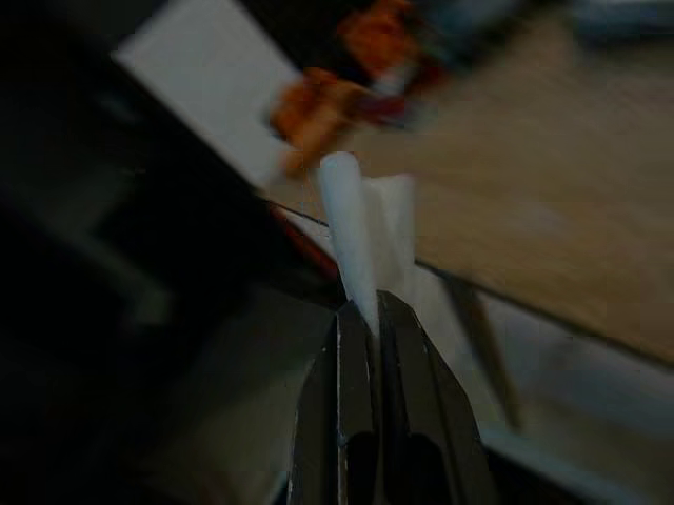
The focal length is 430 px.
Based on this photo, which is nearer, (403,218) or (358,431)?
(358,431)

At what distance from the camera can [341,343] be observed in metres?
0.08

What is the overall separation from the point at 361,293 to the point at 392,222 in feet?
0.10

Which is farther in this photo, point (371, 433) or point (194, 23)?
point (194, 23)

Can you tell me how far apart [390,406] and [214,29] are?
0.93 meters

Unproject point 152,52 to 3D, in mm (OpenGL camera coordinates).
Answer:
(-370, 391, -849)

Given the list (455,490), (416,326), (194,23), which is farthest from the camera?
(194,23)

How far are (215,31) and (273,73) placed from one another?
0.14m

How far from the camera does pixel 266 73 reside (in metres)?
0.87

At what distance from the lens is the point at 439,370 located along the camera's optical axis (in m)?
0.08

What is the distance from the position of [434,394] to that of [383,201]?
0.06m

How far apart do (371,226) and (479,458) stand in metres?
0.06

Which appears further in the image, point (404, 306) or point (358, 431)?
point (404, 306)

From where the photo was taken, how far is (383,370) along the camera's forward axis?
0.08 m

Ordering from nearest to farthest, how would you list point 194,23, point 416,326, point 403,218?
1. point 416,326
2. point 403,218
3. point 194,23

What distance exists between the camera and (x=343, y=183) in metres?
0.10

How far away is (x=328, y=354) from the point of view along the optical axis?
8.0 cm

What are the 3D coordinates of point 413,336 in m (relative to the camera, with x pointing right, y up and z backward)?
(0.015, -0.017, -0.082)

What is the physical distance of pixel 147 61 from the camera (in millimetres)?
855

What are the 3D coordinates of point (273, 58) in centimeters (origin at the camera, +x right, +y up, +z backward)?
(-13.0, 38.3, -86.2)

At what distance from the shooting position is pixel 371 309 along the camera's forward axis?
0.09 metres

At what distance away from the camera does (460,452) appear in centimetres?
6.4
